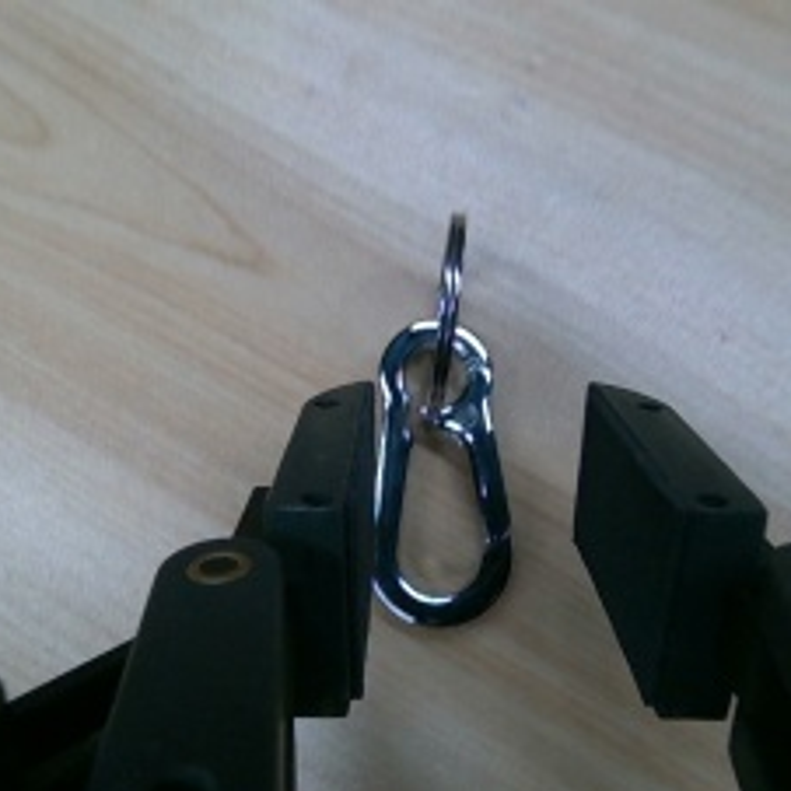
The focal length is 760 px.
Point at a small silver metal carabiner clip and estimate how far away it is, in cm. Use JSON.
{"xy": [439, 477], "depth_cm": 12.6}
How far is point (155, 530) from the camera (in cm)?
12.7
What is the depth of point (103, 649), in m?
0.12
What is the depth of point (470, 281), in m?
0.13
